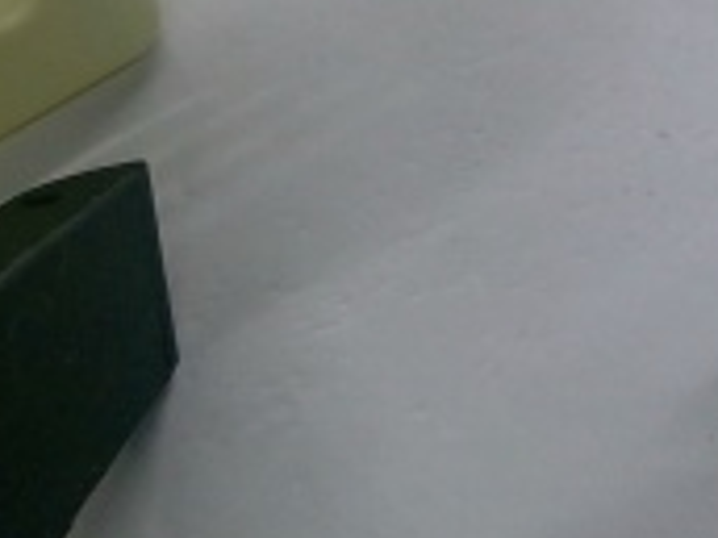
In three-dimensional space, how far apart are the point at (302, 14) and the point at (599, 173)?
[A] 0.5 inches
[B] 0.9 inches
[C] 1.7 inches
[C]

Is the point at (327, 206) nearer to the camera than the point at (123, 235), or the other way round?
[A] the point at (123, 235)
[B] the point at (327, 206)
[A]

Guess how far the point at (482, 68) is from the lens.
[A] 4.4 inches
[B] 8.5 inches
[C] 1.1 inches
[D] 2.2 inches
[A]

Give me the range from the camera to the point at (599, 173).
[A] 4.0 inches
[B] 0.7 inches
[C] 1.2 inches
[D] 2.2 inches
[A]

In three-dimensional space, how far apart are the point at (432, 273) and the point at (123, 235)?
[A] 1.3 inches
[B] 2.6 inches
[A]

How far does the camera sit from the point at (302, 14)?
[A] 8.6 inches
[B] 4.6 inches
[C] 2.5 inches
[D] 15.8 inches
[B]

